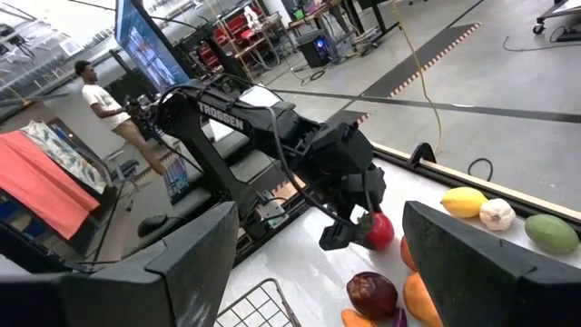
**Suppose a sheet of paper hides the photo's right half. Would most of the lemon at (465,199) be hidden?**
yes

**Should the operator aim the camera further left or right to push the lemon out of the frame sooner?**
left

